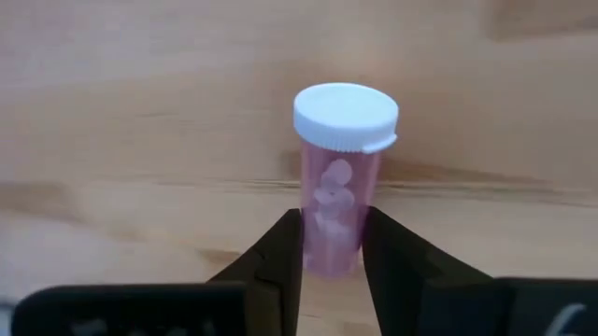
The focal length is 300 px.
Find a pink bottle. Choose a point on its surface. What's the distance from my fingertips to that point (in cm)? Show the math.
Where the fingertips would meet: at (334, 219), depth ≈ 10.9 cm
Pink bottle: at (346, 116), depth ≈ 7.5 cm
Forward = object depth - fingertip depth = 7.5 - 10.9 = -3.4 cm
Right of the fingertips ≈ 0.0 cm
Down from the fingertips ≈ -3.1 cm
Distance = sqrt(forward^2 + right^2 + down^2) = sqrt((-3.4)^2 + 0.0^2 + (-3.1)^2) = 4.6 cm
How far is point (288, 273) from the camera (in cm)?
6.7
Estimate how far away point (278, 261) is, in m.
0.066
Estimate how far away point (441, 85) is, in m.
0.084
